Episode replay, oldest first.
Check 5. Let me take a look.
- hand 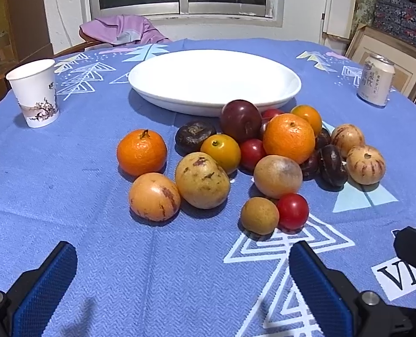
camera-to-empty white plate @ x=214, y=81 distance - 0.41 m
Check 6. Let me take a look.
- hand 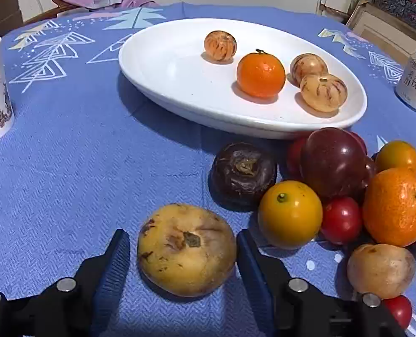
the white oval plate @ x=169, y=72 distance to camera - 0.25 m
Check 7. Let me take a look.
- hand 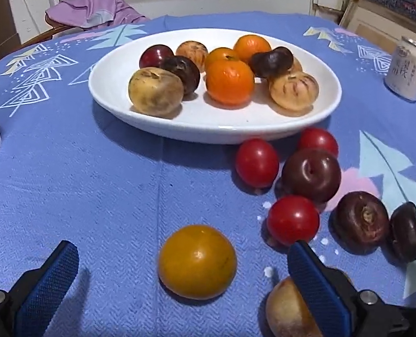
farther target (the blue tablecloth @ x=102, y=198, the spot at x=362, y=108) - The spot at x=362, y=108
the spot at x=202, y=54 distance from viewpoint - 0.27 m
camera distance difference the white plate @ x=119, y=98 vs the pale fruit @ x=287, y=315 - 0.14 m
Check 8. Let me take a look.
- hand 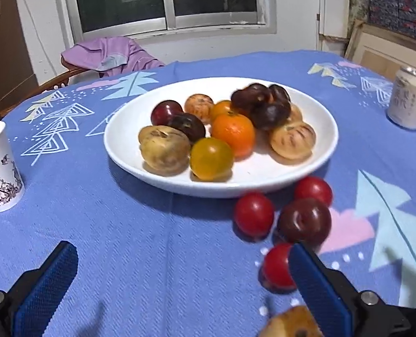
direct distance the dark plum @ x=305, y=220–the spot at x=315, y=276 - 0.08 m
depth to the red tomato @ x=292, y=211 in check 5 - 0.18 m
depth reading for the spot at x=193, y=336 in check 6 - 0.11 m
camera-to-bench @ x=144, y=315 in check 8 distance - 0.14 m
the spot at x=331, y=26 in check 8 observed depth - 1.28 m
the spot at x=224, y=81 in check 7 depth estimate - 0.21 m
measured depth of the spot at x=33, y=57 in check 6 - 0.29 m
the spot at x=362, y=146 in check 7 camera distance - 0.21 m
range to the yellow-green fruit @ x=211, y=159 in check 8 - 0.21 m
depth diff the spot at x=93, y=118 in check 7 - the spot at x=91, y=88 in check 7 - 0.03 m
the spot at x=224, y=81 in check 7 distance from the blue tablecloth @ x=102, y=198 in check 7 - 0.14 m
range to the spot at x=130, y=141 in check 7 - 0.21 m
